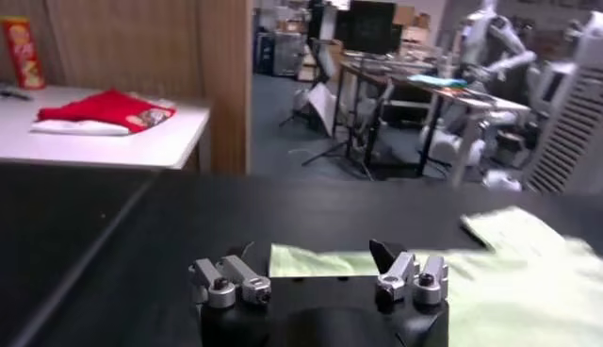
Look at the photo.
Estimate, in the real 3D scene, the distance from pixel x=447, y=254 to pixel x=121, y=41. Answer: 130.3 centimetres
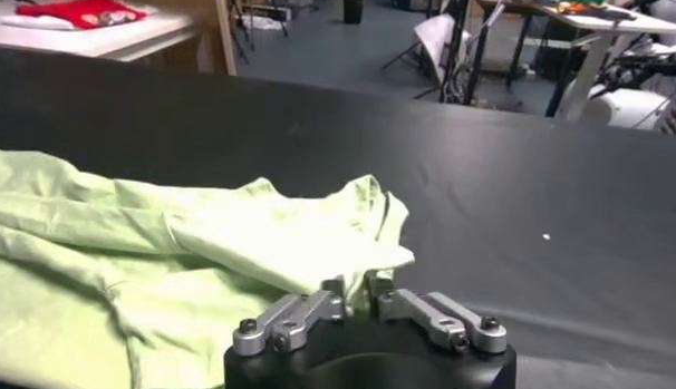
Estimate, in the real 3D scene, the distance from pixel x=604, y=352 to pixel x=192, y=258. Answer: 30.4 centimetres
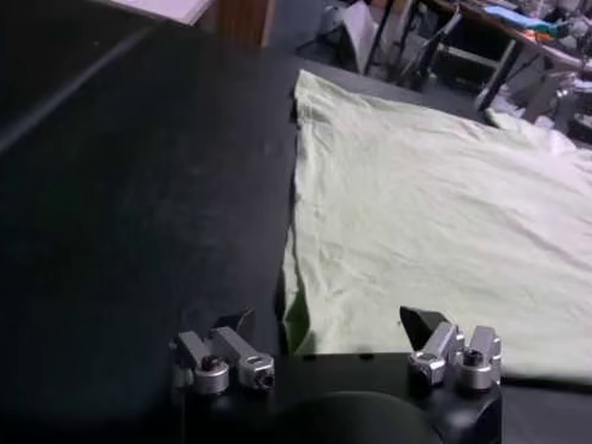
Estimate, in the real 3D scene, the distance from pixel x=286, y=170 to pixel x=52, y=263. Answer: 20.4 centimetres
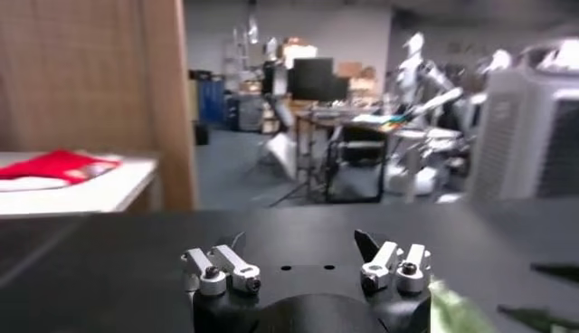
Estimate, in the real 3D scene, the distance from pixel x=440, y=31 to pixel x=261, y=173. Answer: 625.0 centimetres
